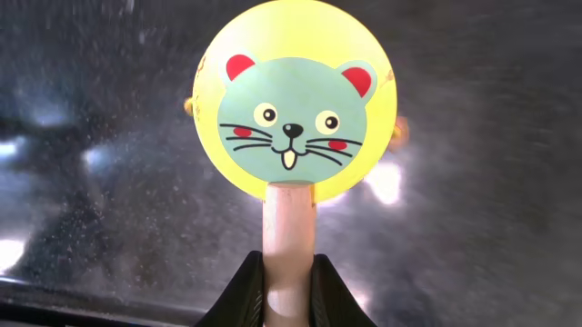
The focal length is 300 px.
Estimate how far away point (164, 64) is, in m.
0.215
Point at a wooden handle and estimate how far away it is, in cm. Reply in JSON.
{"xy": [289, 213], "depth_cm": 8.1}
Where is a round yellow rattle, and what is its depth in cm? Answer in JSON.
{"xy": [292, 103], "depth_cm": 7.8}
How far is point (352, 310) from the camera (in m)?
0.065
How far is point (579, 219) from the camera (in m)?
0.214
